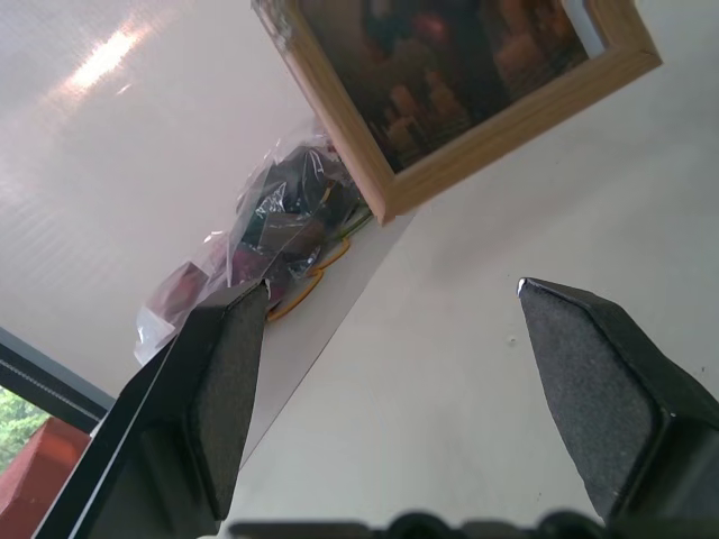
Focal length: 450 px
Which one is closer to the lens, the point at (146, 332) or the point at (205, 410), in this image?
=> point at (205, 410)
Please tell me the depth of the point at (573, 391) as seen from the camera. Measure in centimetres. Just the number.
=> 8.2
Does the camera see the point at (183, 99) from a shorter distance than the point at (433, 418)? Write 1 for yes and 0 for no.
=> 0
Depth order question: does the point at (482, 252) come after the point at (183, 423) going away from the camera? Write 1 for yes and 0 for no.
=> 1
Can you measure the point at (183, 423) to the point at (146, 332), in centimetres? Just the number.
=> 41.7
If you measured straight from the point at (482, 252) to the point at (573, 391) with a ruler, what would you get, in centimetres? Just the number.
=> 15.0
